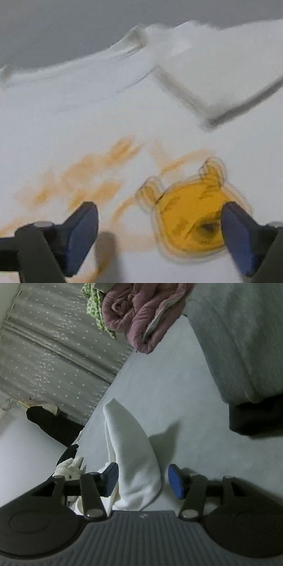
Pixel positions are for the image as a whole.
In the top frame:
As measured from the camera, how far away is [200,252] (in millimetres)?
147

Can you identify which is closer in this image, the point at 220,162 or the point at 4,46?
the point at 220,162

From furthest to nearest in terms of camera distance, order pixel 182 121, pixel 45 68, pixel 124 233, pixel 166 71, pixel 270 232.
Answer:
pixel 45 68, pixel 166 71, pixel 182 121, pixel 124 233, pixel 270 232

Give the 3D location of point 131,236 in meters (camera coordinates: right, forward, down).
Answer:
(-0.005, 0.160, 0.045)

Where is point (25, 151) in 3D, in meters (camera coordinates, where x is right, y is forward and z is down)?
(-0.077, 0.219, 0.007)

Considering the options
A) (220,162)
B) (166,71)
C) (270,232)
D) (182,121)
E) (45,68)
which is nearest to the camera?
(270,232)

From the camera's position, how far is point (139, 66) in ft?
0.898

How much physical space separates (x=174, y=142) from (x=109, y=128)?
1.80 inches

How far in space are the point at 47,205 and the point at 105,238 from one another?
42mm

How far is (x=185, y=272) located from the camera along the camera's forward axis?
0.141 m

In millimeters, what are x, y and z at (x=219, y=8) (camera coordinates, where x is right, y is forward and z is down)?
(87, 362, -150)

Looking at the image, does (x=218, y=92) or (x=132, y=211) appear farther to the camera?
(x=218, y=92)

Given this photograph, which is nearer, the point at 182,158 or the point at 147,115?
the point at 182,158

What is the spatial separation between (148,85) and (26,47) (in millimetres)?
187

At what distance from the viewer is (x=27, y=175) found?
202mm

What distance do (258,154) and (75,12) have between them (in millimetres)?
337

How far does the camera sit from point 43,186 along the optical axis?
193mm

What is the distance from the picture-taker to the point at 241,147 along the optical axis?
19.0 centimetres

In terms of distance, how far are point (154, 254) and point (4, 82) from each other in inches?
8.06

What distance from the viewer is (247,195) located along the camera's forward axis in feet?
0.539

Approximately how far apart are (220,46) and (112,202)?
0.537 ft

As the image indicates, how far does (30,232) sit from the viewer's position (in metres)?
0.099

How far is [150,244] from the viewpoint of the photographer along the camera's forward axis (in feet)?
0.509
